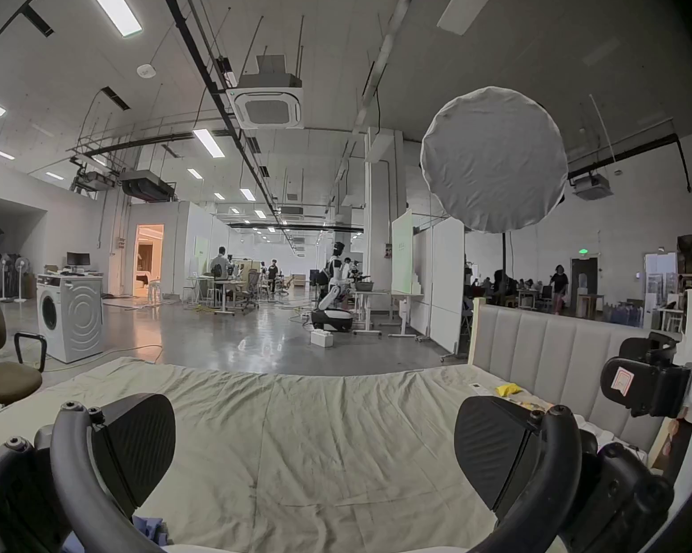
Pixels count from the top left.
Is point (525, 239) less than 18 feet from the camera?
Answer: No
From where this photo was taken, how far away is point (183, 273)? I need it in feet. Digits only.
Answer: 20.0
Distance of point (321, 194) from the lens? I need it in feet. Digits only.
Answer: 27.6
